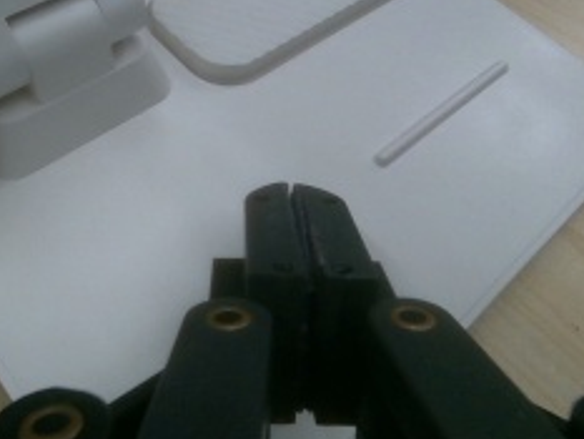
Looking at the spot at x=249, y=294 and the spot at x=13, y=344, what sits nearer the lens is the spot at x=249, y=294.
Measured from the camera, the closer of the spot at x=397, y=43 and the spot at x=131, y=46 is the spot at x=131, y=46.
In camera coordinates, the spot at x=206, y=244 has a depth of 4.5 in.
